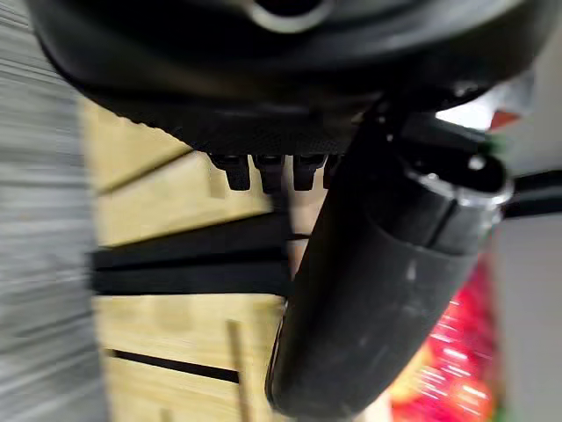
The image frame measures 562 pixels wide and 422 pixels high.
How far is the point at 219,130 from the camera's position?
7.0 centimetres

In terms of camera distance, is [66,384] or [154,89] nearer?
[154,89]

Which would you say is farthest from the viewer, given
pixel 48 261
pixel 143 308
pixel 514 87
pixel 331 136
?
pixel 48 261

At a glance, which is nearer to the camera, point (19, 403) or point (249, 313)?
point (249, 313)

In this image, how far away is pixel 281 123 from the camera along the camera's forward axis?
0.063 meters

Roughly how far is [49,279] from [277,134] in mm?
686

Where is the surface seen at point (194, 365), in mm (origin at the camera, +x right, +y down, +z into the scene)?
(-144, 206, 384)

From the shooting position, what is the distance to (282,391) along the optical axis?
86 mm

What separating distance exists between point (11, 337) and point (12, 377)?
7.1 cm

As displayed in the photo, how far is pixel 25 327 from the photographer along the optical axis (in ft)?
1.621

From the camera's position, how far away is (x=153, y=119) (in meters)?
0.066

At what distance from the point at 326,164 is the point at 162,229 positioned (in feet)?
1.170

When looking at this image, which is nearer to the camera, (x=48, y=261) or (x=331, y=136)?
(x=331, y=136)

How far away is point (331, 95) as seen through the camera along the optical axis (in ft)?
0.169

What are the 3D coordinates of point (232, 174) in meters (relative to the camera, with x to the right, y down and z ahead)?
(-0.035, -0.026, 0.147)

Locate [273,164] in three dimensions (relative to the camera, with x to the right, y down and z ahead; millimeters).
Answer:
(-10, -28, 129)

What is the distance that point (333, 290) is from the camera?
0.063 meters

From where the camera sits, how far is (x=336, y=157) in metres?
0.125

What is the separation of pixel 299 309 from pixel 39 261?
68.0 cm

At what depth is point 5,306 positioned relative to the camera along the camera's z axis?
18.73 inches

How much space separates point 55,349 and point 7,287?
150 mm

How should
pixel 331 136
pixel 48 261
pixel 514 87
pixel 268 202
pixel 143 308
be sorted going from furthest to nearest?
1. pixel 48 261
2. pixel 143 308
3. pixel 268 202
4. pixel 331 136
5. pixel 514 87

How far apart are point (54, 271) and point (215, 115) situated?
2.249 feet
